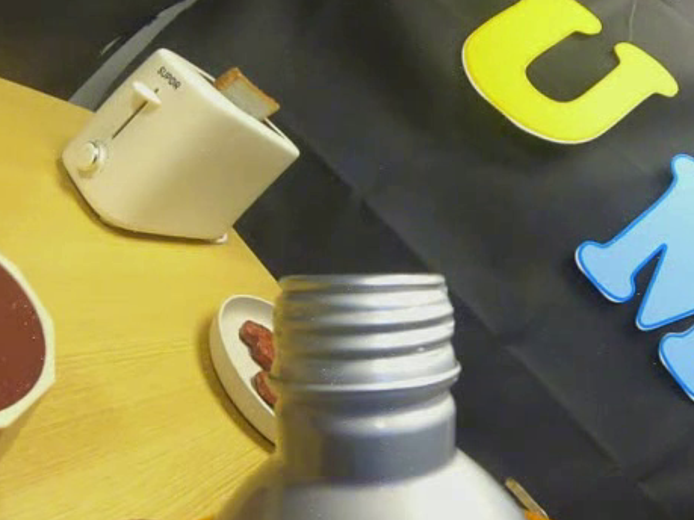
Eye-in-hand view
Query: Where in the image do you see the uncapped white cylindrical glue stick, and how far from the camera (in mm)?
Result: not in view
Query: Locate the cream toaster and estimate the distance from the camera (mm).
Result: [177, 147], 402 mm
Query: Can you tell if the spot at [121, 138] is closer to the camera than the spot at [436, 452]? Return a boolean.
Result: false
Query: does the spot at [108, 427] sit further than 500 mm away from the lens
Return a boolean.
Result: false
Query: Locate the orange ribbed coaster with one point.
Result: not visible
